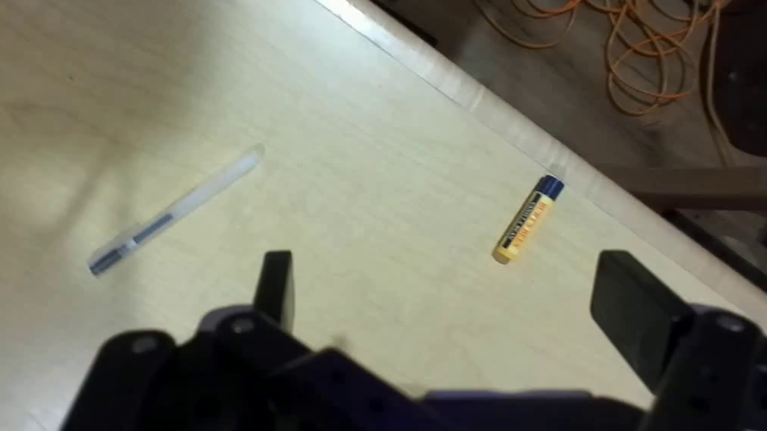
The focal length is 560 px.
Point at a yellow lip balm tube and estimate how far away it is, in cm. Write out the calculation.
Location: (528, 219)
Edge pixels: (499, 261), (556, 177)
Apparent size = sqrt((556 - 499)^2 + (261 - 177)^2) = 102 px
True size ≈ 7.5 cm
Distance from the camera = focal length * true size / apparent size = 560 * 7.5 / 102 = 41.2 cm
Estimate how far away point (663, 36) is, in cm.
126.2
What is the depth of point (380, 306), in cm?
42.0
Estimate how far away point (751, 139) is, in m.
1.326
